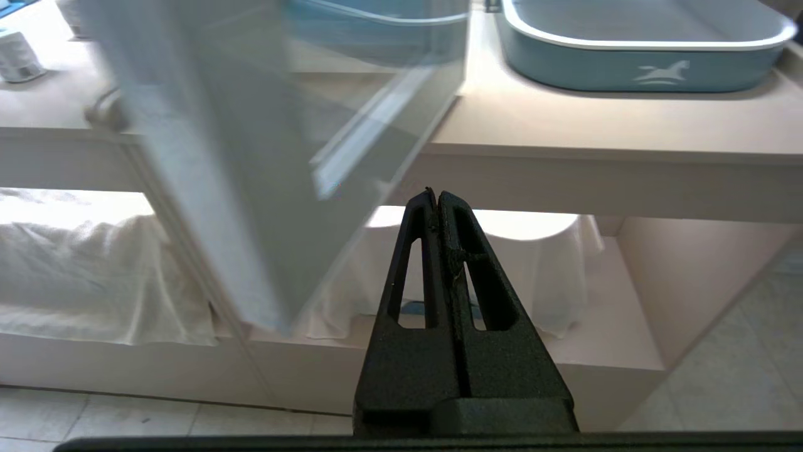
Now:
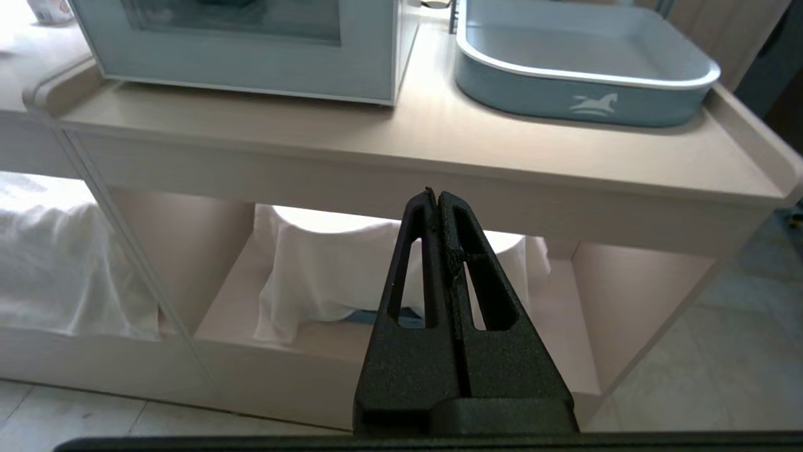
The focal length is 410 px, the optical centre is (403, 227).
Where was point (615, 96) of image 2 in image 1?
[684, 64]
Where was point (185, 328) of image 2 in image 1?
[240, 331]
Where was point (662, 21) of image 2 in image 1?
out of view
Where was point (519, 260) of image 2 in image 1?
[575, 239]
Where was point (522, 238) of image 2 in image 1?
[577, 217]
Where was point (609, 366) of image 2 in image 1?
[670, 341]
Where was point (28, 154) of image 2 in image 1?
[89, 171]
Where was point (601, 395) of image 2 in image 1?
[665, 371]
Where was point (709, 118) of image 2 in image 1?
[783, 79]
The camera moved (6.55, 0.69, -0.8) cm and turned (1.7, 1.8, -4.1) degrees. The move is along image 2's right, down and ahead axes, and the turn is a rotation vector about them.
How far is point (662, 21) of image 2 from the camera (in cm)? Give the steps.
Match in image 1: out of view, so can't triangulate
Estimated depth ≈ 68.1 cm
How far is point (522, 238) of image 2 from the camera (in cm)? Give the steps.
Match in image 1: (577, 217)
Lens distortion: small
With the camera's turn undone = (577, 217) rotated by (-1.7, -1.8, 4.1) degrees = (562, 241)
Disparity in x = 562 − 522 = 40 px
Pixels from centre = 562 − 403 = 159 px
Depth = (focal length × move right − pixels from centre × move ahead) / disparity = (410 × 6.55 − 159 × (-0.8)) / 40 = (2685.5 − (-127.2)) / 40 = 2812.7 / 40 = 70.3 cm
